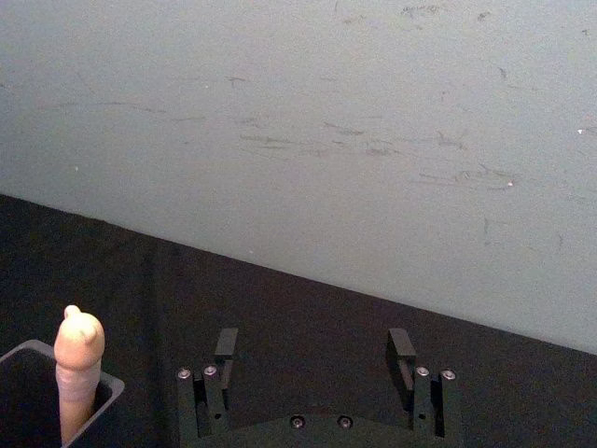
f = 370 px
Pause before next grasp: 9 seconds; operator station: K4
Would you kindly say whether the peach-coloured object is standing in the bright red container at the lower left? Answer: The container is dark, not red.
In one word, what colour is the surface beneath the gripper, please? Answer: Black
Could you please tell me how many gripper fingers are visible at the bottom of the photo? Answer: Two fingers
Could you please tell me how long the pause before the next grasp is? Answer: 9 seconds
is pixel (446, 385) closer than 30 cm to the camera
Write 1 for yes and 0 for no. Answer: 1
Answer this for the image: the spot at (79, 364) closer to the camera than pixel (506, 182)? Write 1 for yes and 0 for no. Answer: 1
